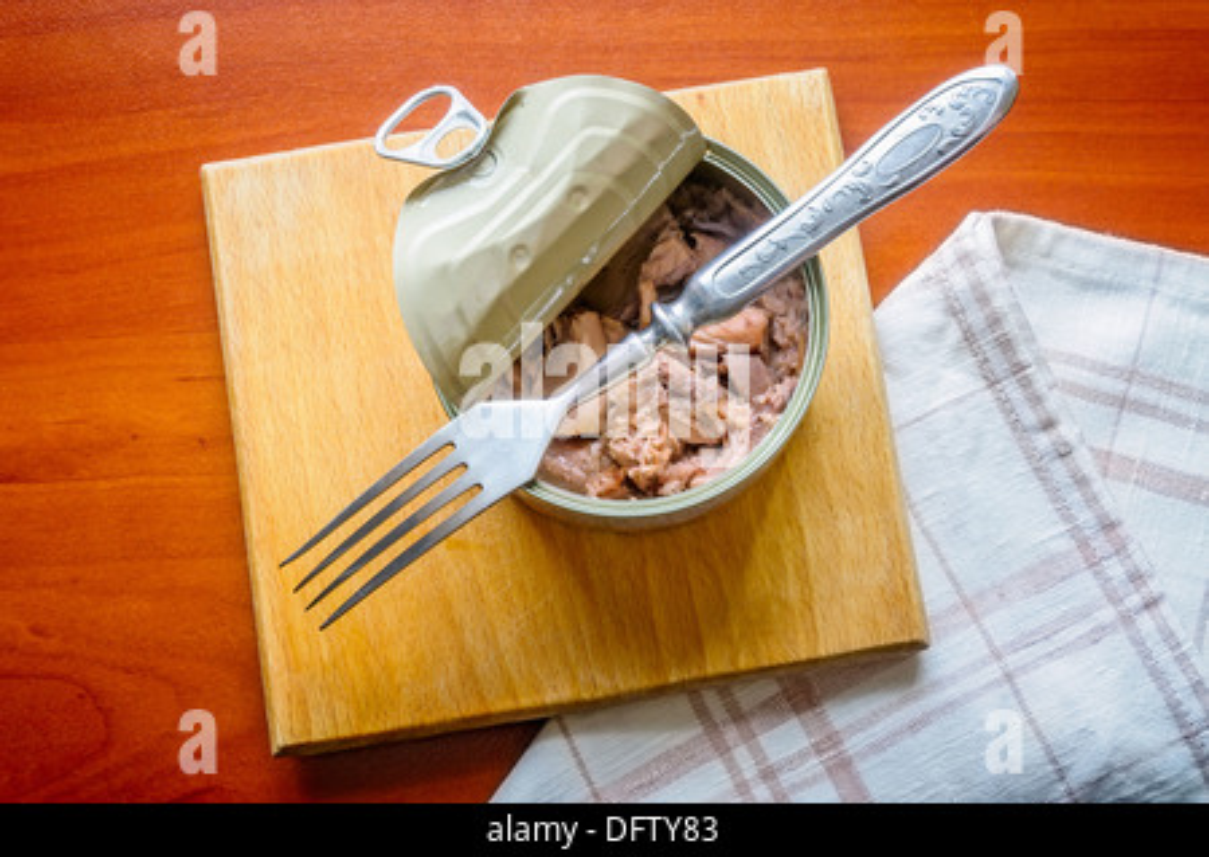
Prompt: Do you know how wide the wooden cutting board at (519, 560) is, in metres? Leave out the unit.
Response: 0.168

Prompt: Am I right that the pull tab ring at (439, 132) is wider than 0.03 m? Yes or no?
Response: no

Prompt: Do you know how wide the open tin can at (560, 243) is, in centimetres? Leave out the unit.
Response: 8.2

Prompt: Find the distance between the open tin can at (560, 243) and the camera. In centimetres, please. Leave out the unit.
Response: 43.7

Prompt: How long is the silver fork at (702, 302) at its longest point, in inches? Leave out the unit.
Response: 7.5

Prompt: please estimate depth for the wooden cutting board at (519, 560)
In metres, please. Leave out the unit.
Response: 0.487

